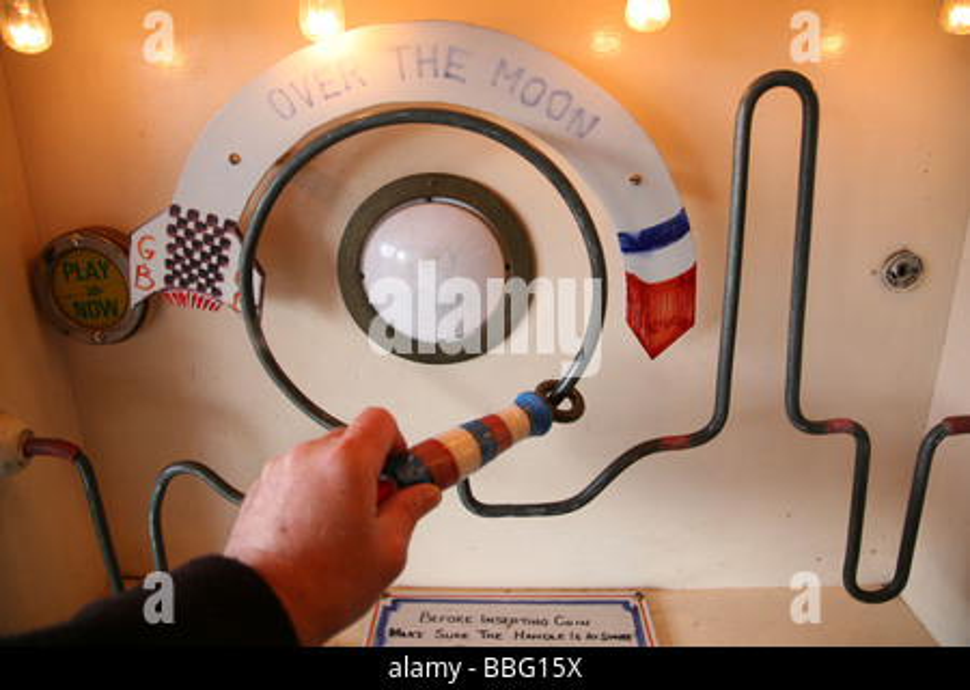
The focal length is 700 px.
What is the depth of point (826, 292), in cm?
49.6
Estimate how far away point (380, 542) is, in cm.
30.4
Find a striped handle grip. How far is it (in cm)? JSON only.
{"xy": [466, 447], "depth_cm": 36.3}
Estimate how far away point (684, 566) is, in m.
0.567
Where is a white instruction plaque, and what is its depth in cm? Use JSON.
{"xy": [511, 619], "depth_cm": 54.1}
